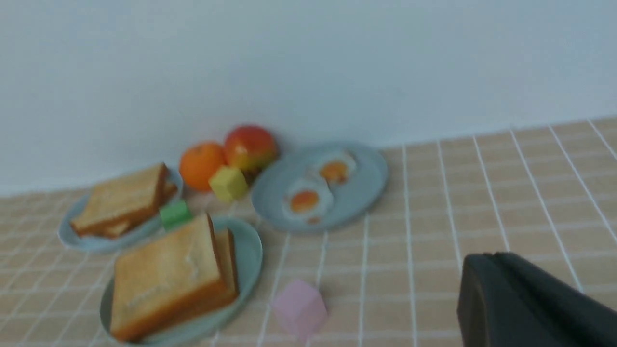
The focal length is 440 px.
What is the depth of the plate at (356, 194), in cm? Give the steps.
Actual size: about 18.5 cm
Edge pixels: (255, 211), (386, 164)
Size in pixels = sqrt((386 - 255)^2 + (211 - 164)^2) = 139 px
Depth = focal length * actual size / size in pixels = 440 * 18.5 / 139 = 58.6 cm
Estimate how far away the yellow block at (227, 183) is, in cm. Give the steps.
Actual size: about 5.0 cm
Edge pixels: (220, 167), (235, 199)
Size in pixels = sqrt((235 - 220)^2 + (199 - 167)^2) = 35 px
Depth = focal length * actual size / size in pixels = 440 * 5.0 / 35 = 62.9 cm
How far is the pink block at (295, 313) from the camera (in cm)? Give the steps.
Actual size: about 4.9 cm
Edge pixels: (282, 327), (318, 291)
Size in pixels = sqrt((318 - 282)^2 + (327 - 291)^2) = 51 px
Depth = focal length * actual size / size in pixels = 440 * 4.9 / 51 = 42.3 cm
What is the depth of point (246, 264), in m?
0.501
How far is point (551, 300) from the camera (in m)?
0.076
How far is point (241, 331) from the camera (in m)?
0.432
